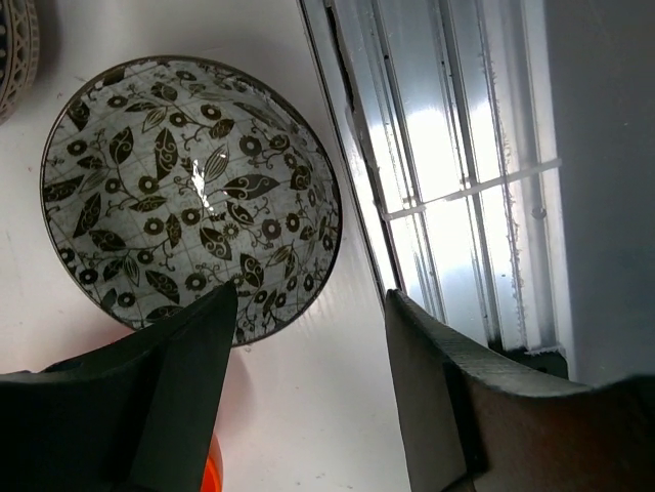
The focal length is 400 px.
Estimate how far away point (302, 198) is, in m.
0.187
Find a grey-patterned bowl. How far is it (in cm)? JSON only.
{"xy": [187, 181], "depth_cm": 19.5}
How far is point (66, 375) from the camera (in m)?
0.065
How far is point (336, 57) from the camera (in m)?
0.184
